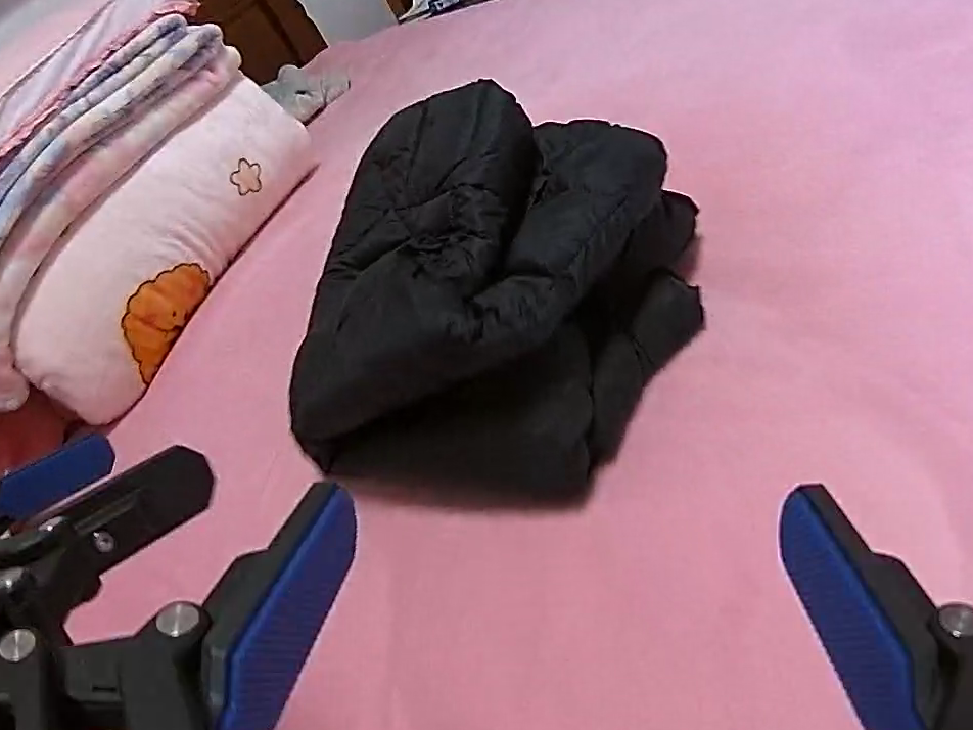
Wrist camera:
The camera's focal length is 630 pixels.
Looking at the black puffer jacket, how wide is it in centimeters? Leave out the unit.

25.4

Give me the depth of the black puffer jacket. (in centimeters) Leave out the unit.

35.9

